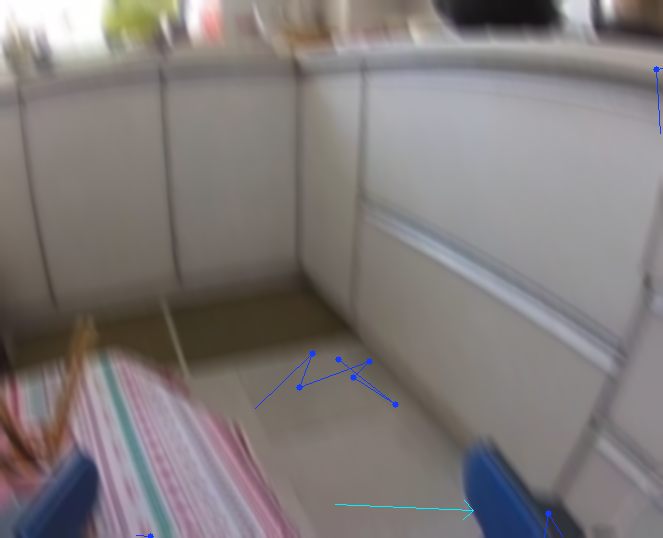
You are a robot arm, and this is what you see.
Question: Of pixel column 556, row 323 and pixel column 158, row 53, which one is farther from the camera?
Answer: pixel column 158, row 53

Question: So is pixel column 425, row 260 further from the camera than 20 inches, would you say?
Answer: yes

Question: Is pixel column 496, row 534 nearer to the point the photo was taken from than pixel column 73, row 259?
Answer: yes

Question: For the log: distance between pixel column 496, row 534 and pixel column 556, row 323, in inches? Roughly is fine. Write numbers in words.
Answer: twenty-three inches

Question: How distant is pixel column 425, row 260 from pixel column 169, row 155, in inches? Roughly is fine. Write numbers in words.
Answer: thirty-one inches

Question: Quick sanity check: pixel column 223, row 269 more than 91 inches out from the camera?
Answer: no

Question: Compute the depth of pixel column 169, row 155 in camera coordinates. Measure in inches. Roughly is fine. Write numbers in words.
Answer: forty-eight inches

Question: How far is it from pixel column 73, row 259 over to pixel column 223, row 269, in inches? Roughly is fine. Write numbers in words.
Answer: nineteen inches

